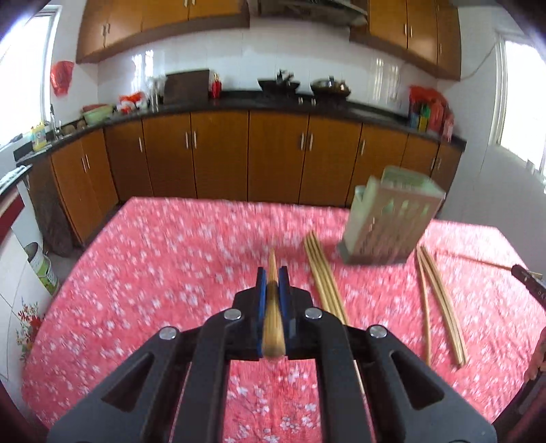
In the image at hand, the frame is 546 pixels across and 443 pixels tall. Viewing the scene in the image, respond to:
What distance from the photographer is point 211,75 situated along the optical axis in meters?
1.41

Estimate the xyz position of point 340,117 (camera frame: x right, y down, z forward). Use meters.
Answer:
(0.438, -0.677, 1.178)

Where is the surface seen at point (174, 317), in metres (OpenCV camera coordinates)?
(-0.115, 0.111, 0.210)

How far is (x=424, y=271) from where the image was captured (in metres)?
0.30

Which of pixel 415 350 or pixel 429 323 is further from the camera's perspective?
pixel 429 323

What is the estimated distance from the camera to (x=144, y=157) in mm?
1257

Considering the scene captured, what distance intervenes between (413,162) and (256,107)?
124.7 centimetres

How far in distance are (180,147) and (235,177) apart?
17.13 inches

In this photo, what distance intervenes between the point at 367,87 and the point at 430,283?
1.92 m

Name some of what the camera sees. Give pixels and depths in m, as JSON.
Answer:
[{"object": "black countertop", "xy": [239, 102], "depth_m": 1.216}]

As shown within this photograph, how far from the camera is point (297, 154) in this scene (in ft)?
4.36

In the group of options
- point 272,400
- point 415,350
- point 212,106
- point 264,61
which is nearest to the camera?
point 272,400

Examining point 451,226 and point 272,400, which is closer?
point 272,400

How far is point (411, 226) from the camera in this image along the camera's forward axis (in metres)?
0.26

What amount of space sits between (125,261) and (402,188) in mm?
403

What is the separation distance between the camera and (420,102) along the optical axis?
1.40m

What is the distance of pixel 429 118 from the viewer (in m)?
1.35

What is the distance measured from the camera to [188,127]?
3.843 ft
